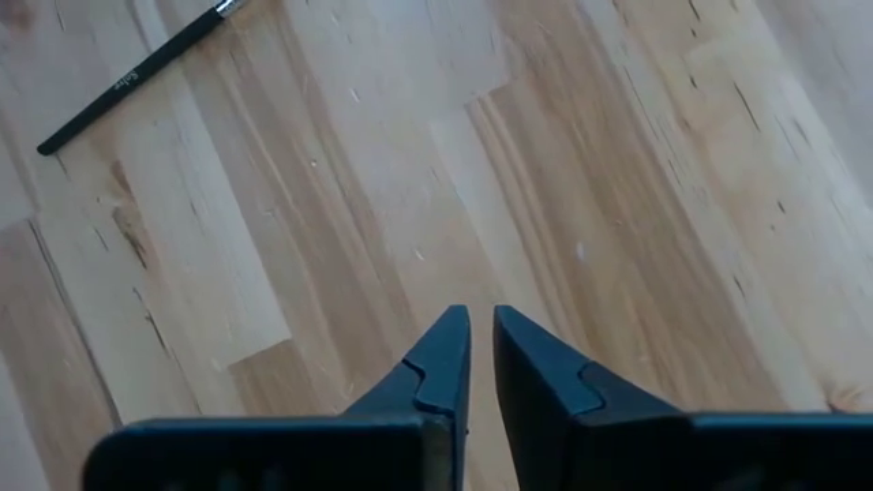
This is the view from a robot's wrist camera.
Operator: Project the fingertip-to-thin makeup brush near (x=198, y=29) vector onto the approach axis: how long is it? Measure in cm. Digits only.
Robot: 11.8
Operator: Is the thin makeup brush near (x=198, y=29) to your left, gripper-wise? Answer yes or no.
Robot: Yes
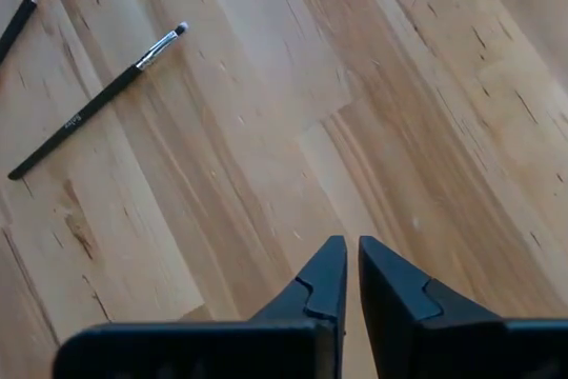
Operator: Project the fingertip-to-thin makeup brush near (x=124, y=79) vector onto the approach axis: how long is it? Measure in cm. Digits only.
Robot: 11.7
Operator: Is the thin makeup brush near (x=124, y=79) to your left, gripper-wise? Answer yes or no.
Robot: Yes
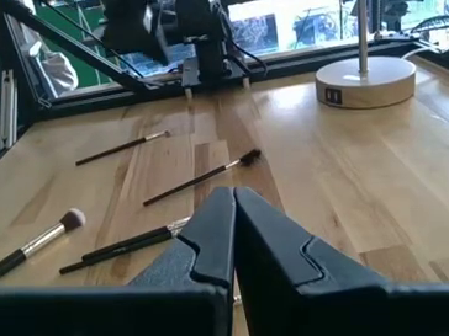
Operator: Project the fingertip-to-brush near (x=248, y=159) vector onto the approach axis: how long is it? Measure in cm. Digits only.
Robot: 34.4
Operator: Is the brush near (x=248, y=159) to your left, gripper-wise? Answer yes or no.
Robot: No
